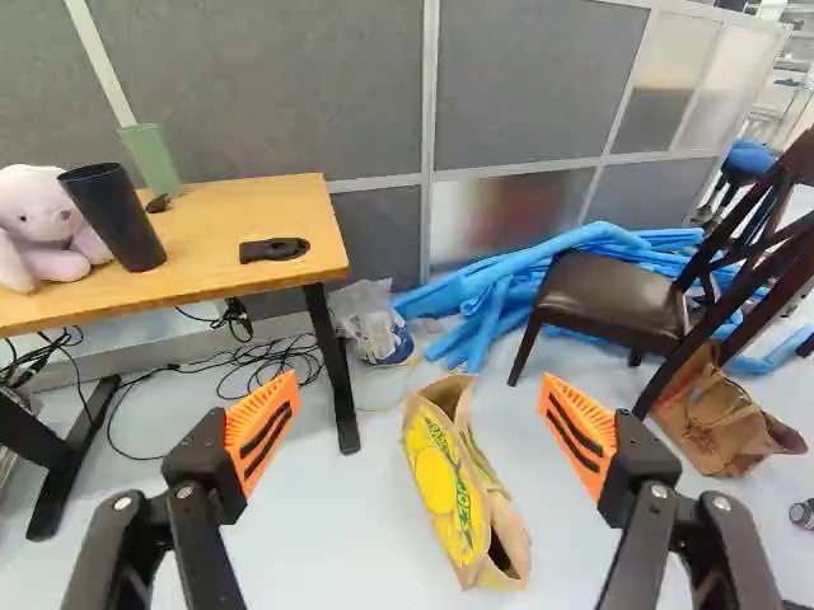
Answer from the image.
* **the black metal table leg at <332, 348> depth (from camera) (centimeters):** 91.3
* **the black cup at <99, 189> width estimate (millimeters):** 80
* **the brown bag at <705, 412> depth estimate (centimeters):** 95.5
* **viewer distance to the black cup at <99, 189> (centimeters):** 44.5
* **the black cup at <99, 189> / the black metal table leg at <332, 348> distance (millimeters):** 593
